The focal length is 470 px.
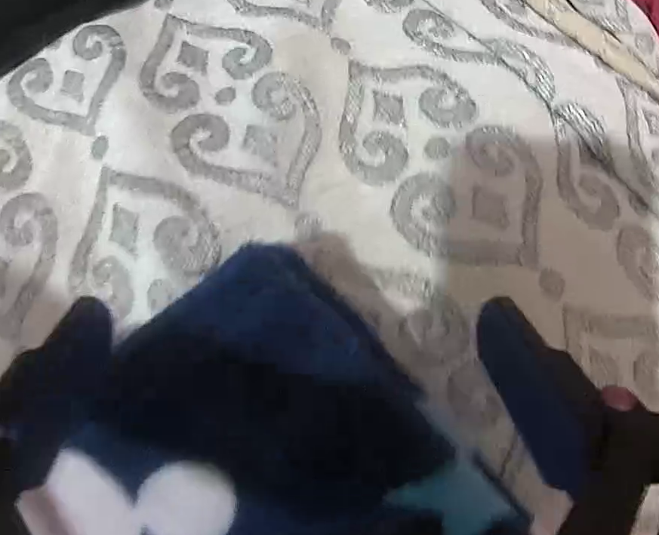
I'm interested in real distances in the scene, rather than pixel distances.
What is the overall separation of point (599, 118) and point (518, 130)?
3.6 centimetres

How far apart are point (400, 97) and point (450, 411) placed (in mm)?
108

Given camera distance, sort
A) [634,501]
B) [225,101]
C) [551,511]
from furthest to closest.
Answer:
[225,101], [551,511], [634,501]

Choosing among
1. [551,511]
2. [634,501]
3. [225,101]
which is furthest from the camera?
[225,101]

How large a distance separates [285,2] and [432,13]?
62mm

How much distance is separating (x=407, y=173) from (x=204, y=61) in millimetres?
90

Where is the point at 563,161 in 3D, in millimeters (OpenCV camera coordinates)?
(82, -34, 145)

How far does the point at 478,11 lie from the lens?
156 mm

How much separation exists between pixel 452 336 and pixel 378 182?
0.182 feet

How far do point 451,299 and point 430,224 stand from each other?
2.5 cm

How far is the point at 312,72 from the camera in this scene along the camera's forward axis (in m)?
0.161

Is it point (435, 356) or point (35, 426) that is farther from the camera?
point (435, 356)

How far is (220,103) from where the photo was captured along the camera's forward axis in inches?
6.25

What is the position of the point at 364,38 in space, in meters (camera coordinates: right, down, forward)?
(0.015, -0.088, 0.164)

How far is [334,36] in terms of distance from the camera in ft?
0.540

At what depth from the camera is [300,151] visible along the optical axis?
15.4 centimetres

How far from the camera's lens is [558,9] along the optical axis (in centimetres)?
15.1

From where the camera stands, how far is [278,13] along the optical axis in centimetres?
16.8

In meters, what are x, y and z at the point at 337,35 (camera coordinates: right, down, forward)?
(0.004, -0.090, 0.165)

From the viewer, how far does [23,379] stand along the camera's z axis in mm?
72

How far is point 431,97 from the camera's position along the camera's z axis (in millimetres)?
157

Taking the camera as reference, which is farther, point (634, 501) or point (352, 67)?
point (352, 67)

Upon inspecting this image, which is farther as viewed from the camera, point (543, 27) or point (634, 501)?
point (543, 27)
